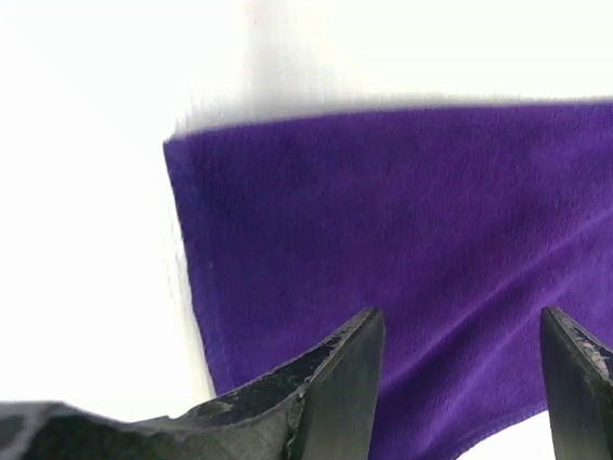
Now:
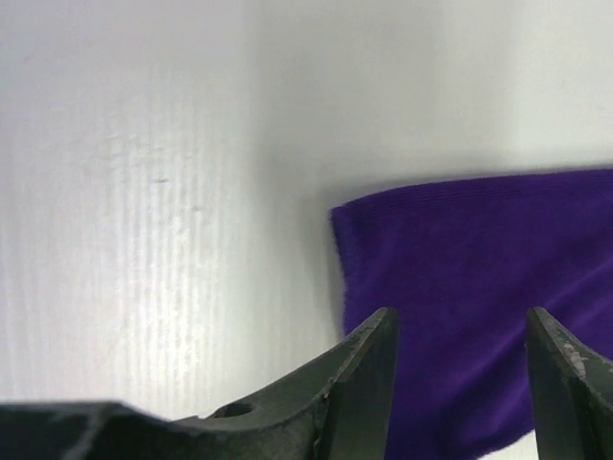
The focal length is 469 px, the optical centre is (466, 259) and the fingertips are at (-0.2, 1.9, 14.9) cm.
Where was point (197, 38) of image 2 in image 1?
out of view
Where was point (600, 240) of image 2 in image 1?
[572, 201]
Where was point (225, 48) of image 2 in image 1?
out of view
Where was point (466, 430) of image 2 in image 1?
[388, 451]
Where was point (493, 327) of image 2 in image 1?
[425, 318]
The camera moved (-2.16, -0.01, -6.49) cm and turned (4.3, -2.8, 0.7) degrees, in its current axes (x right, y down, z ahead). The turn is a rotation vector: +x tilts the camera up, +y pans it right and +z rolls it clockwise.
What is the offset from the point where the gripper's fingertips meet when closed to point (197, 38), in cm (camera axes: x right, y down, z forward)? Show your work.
Match in image 1: out of view, so can't triangulate
Depth by eye ≈ 16.7 cm
Right of the camera ≈ -9.7 cm
Down from the camera ≈ -8.0 cm
From the fingertips = (right, down, depth) - fingertips = (-9.7, -8.0, 16.7) - (-0.2, 1.9, 14.9) = (-9.5, -9.9, 1.8) cm
Between the fingers? no
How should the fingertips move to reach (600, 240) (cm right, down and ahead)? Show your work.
Match in image 1: (572, 201)
Lens distortion: small
With the camera's turn undone = (572, 201) rotated by (-4.3, 2.8, -0.7) degrees = (595, 235)
Disparity in x = 595 - 600 = -5 px, too small to triangulate
Depth by eye ≈ 25.6 cm
Right of the camera = (x - centre x) * depth / focal length = (600 - 466) * 25.6 / 469 = 7.3 cm
Down from the camera = (y - centre y) * depth / focal length = (240 - 259) * 25.6 / 469 = -1.0 cm
From the fingertips = (right, down, depth) - fingertips = (7.3, -1.0, 25.6) - (-0.2, 1.9, 14.9) = (7.5, -2.9, 10.7) cm
Between the fingers? no
